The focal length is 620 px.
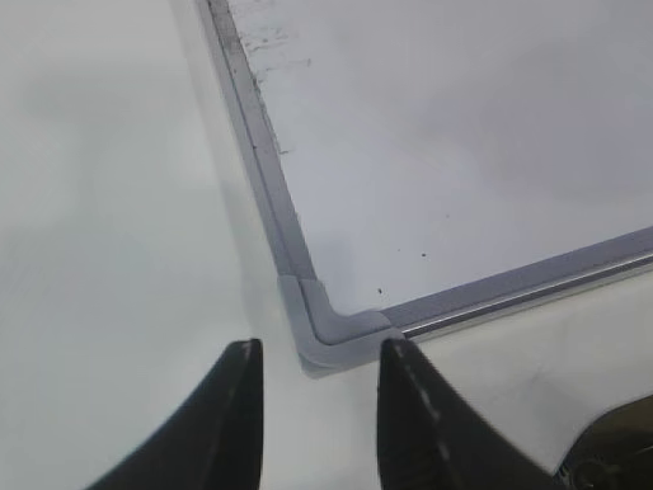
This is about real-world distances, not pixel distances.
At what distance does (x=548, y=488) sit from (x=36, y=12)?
39.7cm

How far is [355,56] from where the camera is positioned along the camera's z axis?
34.2 centimetres

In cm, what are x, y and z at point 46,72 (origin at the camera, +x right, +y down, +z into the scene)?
(-16.2, -9.9, 35.5)

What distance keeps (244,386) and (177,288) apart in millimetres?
217

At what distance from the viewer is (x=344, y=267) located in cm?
29.9

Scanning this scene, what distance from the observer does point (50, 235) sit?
0.319 meters

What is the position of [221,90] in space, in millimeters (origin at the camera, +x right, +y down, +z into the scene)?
(-59, -86, 345)

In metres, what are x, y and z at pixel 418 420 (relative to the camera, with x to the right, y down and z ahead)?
(0.013, 0.024, 0.088)

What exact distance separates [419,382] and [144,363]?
0.221 meters

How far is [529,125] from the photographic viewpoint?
32.2 cm

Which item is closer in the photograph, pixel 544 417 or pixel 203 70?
pixel 544 417

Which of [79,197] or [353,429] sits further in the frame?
[79,197]

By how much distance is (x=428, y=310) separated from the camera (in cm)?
29.0

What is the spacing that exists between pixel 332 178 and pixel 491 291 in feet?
0.310

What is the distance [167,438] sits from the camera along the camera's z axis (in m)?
0.083

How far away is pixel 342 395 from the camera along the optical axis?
284mm

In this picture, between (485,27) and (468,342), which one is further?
(485,27)

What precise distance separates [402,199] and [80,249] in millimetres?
164

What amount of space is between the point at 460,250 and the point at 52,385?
201 millimetres

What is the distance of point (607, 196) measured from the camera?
306 millimetres

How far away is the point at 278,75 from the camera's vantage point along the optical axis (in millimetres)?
340
